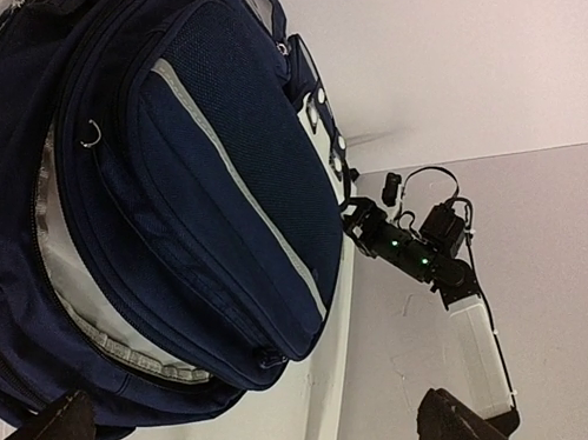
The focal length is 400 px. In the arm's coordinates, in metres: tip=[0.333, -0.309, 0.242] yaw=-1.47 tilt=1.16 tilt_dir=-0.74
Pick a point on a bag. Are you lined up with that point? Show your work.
Bag: pixel (125, 241)
Going straight down, the gripper lands at: (14, 346)
Error right in the image ≈ 0.027 m
Error up in the image ≈ 0.054 m
Image right, in the arm's axes = (cos(yaw), sin(yaw)) = (cos(-1.47), sin(-1.47)) = (0.101, -0.995)
Image up, in the arm's axes = (-sin(yaw), cos(yaw)) = (0.995, 0.101)
Move = error right × image right + error up × image up = 0.027 × (0.101, -0.995) + 0.054 × (0.995, 0.101) = (0.056, -0.021) m
Goal = tip + move = (0.333, -0.309) + (0.056, -0.021) = (0.389, -0.330) m
Length of the move = √(0.056² + (-0.021)²) = 0.060 m
Lined up (within 0.02 m)? 0.060 ≥ 0.02, so no
